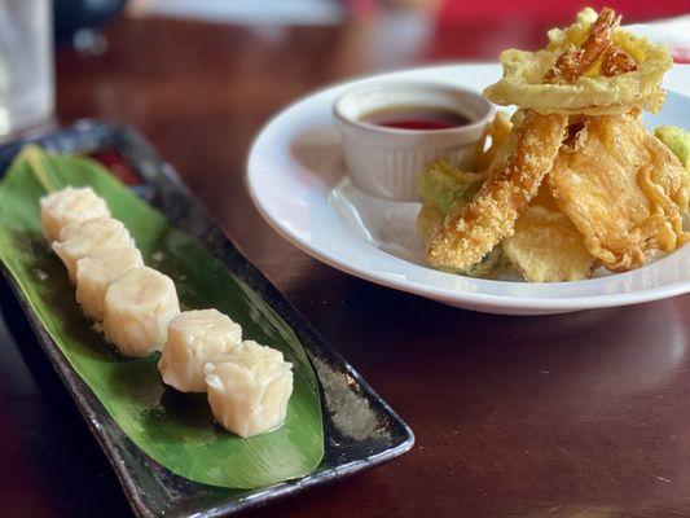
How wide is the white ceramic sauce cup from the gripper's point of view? about 2.9 inches
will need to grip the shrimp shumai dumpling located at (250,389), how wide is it about 1.2 inches
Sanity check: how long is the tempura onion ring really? about 2.9 inches
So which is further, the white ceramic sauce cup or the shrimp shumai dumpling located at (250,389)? the white ceramic sauce cup
